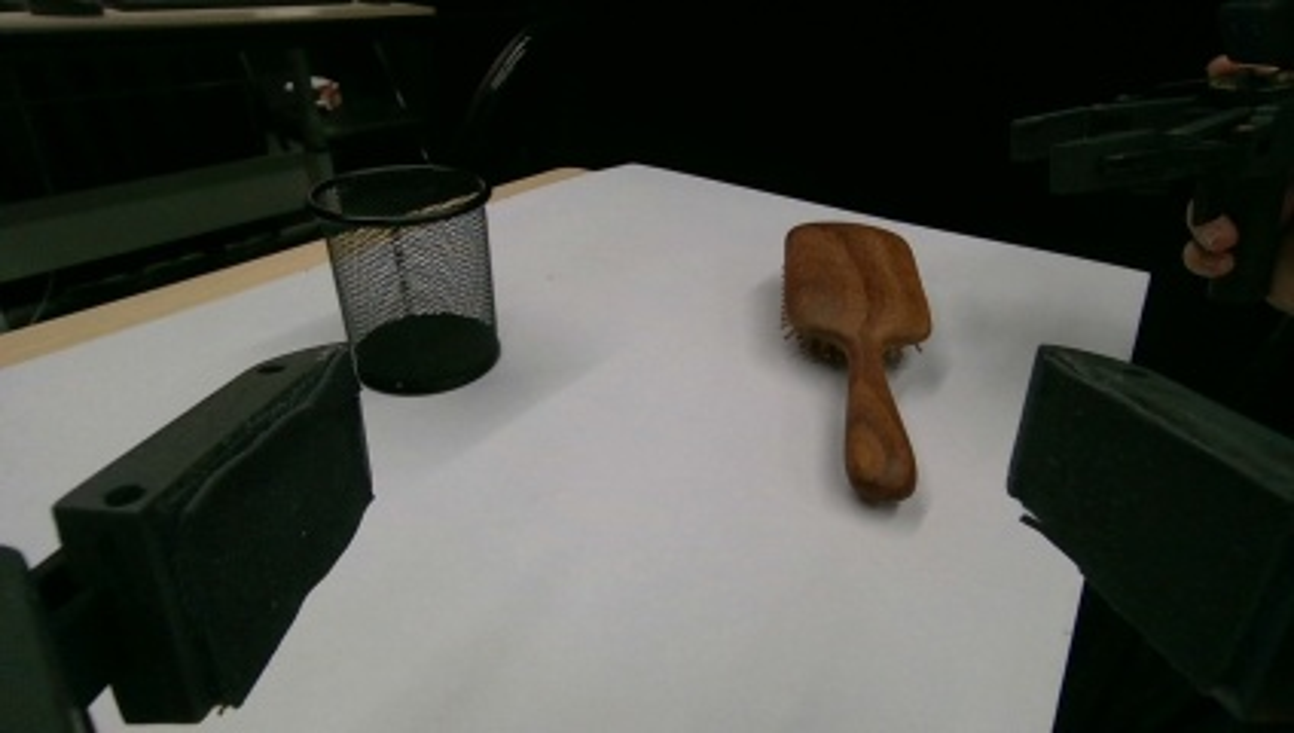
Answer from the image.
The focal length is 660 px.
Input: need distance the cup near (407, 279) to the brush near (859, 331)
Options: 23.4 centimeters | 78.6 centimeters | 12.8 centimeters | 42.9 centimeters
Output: 23.4 centimeters
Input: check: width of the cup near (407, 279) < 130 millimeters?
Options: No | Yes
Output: Yes
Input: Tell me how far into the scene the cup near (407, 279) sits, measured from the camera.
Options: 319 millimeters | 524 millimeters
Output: 319 millimeters
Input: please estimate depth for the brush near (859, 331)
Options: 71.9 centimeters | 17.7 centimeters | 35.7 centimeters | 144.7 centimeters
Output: 35.7 centimeters
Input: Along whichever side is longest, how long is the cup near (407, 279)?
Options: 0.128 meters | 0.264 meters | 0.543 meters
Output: 0.128 meters
